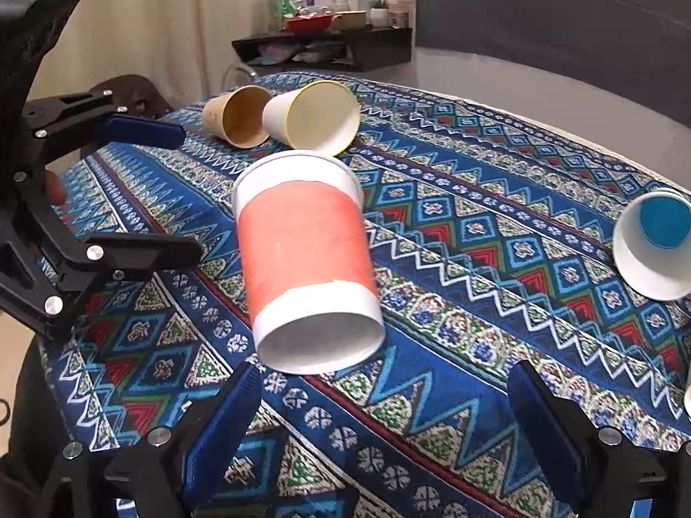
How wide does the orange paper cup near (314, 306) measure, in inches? 2.1 inches
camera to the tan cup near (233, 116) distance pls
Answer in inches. 12.9 inches
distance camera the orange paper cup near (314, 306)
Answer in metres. 0.118 metres
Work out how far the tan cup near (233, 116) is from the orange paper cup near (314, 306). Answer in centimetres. 31.2 centimetres
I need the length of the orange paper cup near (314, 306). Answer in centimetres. 10.8 centimetres
